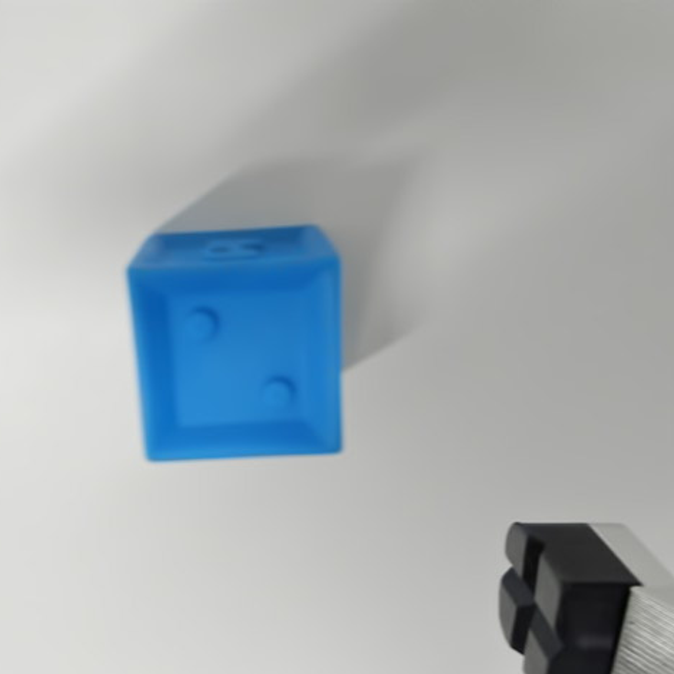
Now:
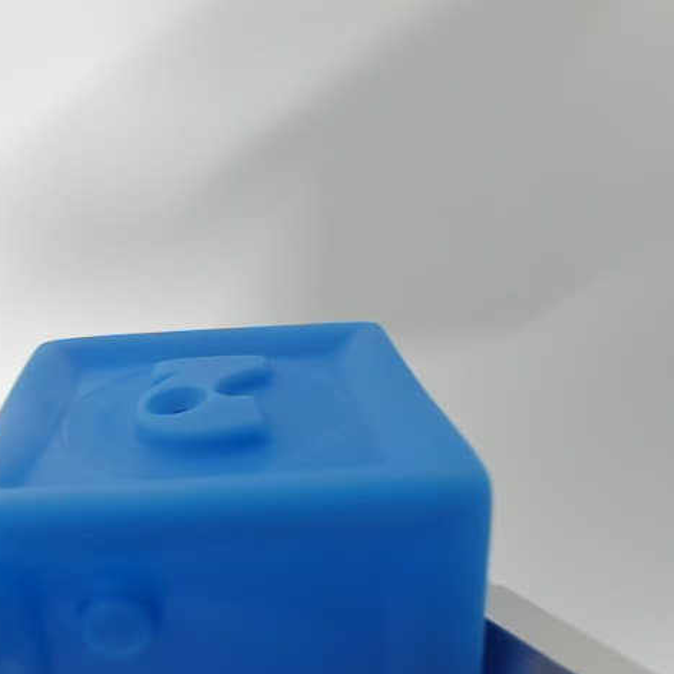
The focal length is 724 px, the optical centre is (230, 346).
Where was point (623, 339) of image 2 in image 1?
[551, 285]
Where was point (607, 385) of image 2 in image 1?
[540, 324]
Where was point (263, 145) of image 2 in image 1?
[256, 128]
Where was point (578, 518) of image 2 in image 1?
[519, 436]
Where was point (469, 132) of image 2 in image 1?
[423, 116]
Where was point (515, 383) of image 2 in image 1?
[464, 323]
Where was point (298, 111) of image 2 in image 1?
[284, 100]
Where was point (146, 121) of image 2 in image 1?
[161, 109]
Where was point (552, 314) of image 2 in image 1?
[493, 266]
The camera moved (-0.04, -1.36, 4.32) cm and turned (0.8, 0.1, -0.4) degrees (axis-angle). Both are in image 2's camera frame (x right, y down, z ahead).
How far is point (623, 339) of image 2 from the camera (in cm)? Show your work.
In image 1: (551, 285)
Lens distortion: small
Without the rotation = (551, 285) rotated by (-0.8, -0.1, 0.4) degrees = (550, 297)
Disparity in x = 550 - 623 = -73 px
Pixels from centre = 550 - 230 = 320 px
Depth = (focal length × move right - pixels from centre × move ahead) / disparity = (724 × (-0.04) - 320 × 4.32) / (-73) = (-28.96 - 1382.4) / (-73) = -1411.36 / (-73) = 19.3 cm
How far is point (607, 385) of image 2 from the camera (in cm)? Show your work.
In image 1: (540, 324)
Lens distortion: small
Without the rotation = (540, 324) rotated by (-0.8, -0.1, 0.4) degrees = (539, 336)
Disparity in x = 539 - 607 = -68 px
Pixels from centre = 539 - 230 = 309 px
Depth = (focal length × move right - pixels from centre × move ahead) / disparity = (724 × (-0.04) - 309 × 4.32) / (-68) = (-28.96 - 1334.88) / (-68) = -1363.84 / (-68) = 20.1 cm
